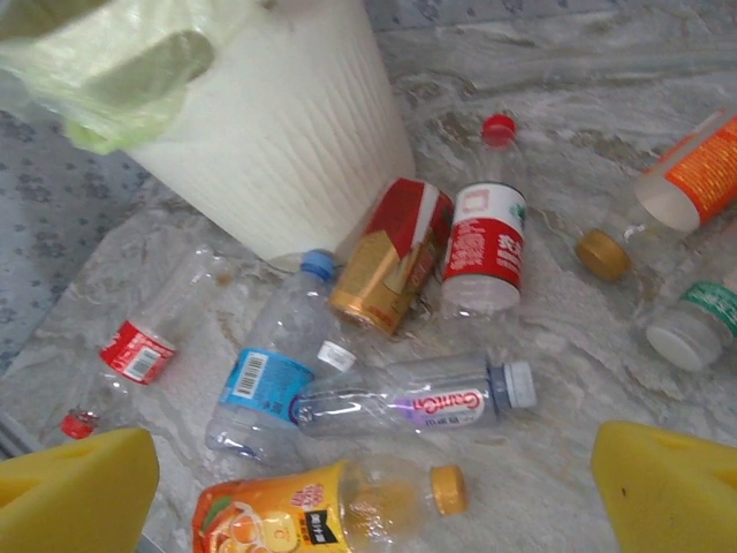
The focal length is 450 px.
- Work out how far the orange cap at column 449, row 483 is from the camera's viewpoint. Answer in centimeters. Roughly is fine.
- It's roughly 29 centimeters from the lens.
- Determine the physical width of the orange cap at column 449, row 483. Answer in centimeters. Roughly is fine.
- Just about 2 centimeters.
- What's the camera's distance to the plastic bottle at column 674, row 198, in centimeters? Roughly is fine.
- Somewhere near 33 centimeters.
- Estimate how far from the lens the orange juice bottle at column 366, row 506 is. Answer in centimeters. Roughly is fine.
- 31 centimeters from the camera.
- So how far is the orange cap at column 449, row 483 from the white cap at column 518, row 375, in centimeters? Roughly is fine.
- The distance is about 9 centimeters.
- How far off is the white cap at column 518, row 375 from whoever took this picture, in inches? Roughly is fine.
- About 12 inches from the camera.
